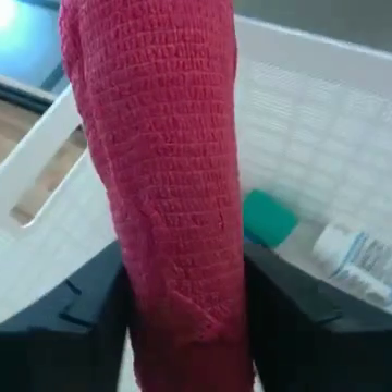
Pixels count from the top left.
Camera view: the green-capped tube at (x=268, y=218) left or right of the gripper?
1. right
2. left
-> 1
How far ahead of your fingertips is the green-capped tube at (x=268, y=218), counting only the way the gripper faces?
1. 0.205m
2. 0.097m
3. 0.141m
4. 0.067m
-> 1
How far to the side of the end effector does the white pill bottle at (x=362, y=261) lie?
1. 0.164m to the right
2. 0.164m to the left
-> 1
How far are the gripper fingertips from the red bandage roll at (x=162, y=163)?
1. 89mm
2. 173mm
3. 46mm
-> 3
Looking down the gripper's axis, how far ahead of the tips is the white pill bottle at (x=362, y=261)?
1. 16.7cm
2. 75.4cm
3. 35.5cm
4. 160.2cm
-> 1
